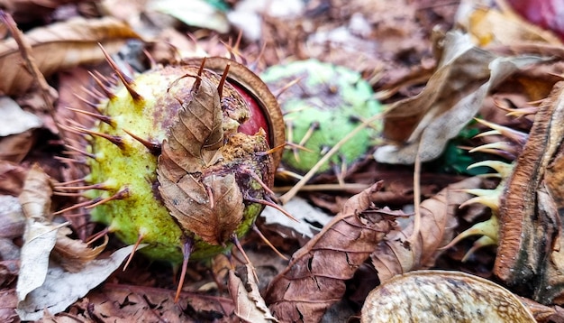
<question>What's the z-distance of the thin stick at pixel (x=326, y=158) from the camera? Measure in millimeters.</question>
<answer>Close to 234 millimeters.</answer>
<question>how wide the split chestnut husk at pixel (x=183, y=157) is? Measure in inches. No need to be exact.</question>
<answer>About 2 inches, judging by the image.</answer>
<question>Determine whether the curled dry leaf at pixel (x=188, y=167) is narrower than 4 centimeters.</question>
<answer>yes</answer>
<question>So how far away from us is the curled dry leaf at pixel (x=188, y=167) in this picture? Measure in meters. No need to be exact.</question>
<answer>0.18 meters.</answer>
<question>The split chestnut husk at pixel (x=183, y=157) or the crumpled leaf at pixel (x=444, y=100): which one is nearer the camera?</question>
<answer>The split chestnut husk, it seems.</answer>
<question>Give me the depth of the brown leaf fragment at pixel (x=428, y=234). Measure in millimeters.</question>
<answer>Its depth is about 205 millimeters.</answer>
